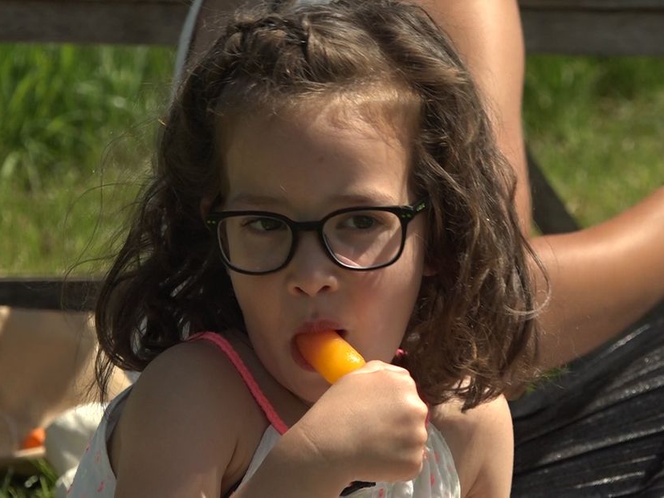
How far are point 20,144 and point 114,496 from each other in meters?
5.87

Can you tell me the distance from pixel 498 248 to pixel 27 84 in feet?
19.0

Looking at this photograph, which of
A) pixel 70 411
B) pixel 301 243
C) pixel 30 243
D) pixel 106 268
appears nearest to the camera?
pixel 301 243

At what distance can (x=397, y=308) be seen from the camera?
3.07 meters

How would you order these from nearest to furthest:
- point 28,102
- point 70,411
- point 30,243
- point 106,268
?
point 106,268
point 70,411
point 30,243
point 28,102

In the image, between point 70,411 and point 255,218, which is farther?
point 70,411

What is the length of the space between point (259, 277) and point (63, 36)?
2601 mm

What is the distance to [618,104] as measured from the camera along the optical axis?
1111cm

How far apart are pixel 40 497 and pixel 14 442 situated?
0.57 meters

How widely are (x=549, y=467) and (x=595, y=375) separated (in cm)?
24

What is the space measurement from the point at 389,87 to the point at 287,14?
0.17 meters

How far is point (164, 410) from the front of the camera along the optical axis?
2955 millimetres

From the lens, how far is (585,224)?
28.0ft

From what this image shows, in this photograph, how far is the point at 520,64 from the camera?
4.27 m

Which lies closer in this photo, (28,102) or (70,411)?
(70,411)

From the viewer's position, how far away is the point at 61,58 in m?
9.26

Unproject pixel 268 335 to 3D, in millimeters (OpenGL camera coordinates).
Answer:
(-72, -98, -2997)

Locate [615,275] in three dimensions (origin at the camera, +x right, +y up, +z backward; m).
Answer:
(0.45, -0.04, -4.18)

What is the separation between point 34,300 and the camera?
19.7 ft

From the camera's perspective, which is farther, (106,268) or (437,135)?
(106,268)

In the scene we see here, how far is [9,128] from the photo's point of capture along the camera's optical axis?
343 inches

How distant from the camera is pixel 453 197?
3.15 metres

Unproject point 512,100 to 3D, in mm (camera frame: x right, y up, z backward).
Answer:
(285, 234, -4187)
